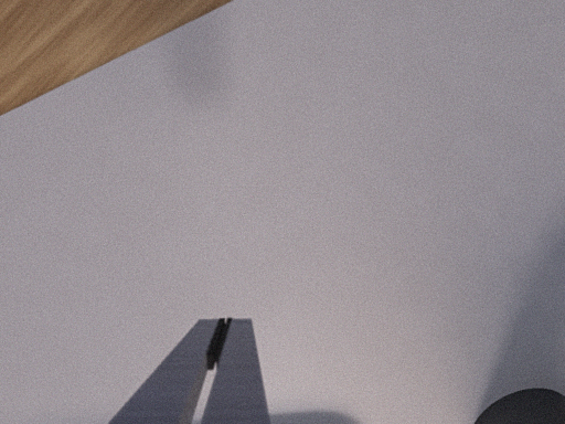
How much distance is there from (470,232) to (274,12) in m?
0.134

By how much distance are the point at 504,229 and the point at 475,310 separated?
48 mm

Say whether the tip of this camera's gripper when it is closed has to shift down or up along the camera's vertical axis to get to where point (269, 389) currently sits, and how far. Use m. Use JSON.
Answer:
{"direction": "down", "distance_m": 0.058}

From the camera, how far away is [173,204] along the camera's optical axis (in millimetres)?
186

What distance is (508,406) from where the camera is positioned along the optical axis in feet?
0.814

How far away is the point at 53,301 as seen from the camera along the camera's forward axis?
199 mm

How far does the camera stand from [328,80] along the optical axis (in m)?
0.172

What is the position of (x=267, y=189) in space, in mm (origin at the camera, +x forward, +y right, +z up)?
(188, -6, 10)

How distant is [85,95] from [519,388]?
0.899 ft

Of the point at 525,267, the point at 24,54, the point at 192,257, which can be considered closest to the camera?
the point at 24,54

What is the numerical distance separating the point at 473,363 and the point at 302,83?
182 mm

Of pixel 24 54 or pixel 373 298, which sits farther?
pixel 373 298

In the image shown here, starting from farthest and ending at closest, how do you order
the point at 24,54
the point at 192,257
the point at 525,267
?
the point at 525,267, the point at 192,257, the point at 24,54

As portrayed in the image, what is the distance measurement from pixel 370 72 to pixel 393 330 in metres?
0.132

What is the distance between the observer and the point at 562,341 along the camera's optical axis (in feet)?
0.791

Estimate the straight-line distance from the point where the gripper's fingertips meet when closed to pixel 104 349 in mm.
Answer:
100

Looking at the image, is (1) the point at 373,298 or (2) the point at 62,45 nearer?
(2) the point at 62,45

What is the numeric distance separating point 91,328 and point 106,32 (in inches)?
5.27

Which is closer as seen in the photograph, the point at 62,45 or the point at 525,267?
the point at 62,45

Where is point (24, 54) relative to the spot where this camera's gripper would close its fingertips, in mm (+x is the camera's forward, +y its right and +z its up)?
(12, -75, 96)

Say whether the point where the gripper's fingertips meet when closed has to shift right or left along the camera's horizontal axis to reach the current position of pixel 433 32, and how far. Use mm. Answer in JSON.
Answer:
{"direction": "right", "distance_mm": 78}

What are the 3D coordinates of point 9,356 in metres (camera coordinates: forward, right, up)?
(0.209, -0.132, -0.070)

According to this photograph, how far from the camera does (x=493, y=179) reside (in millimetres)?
197

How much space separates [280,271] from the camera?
0.672 ft

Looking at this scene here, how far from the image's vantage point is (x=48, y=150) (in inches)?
6.77

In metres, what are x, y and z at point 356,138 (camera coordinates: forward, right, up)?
(0.183, 0.032, 0.031)

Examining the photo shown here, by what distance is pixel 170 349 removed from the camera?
0.711 feet
